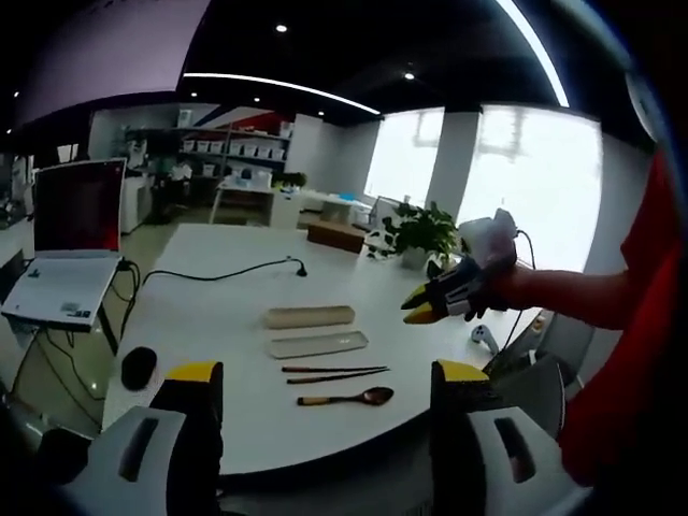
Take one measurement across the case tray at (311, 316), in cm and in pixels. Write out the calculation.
Actual size ≈ 24.1 cm
Opposite edges: (262, 319), (354, 315)
Size in pixels = √((354 − 262)² + (319 − 315)²) = 92 px
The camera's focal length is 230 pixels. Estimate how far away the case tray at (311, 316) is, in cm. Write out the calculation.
Depth = focal length × actual size / size in pixels = 230 × 24.1 / 92 = 60.2 cm
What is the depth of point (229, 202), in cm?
479.6
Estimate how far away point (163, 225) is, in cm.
307.6
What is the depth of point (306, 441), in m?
0.27
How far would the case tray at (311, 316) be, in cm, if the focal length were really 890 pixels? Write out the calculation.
Depth = focal length × actual size / size in pixels = 890 × 24.1 / 92 = 233.1 cm
